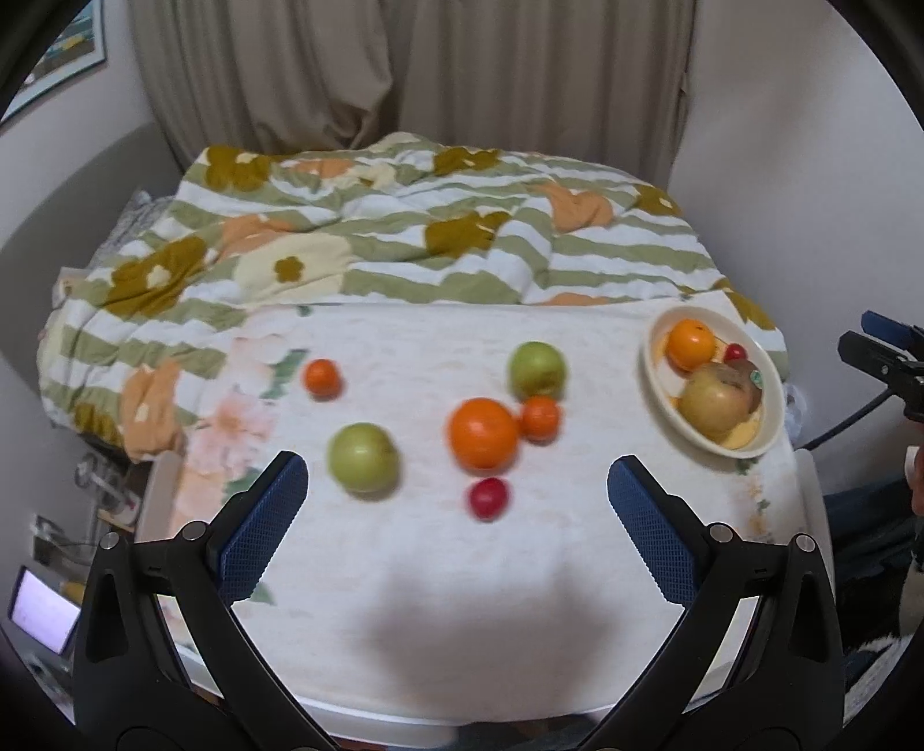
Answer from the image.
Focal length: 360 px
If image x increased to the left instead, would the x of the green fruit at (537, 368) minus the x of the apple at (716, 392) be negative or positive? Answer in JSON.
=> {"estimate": "positive"}
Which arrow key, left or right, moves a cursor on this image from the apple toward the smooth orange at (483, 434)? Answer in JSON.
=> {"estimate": "left"}
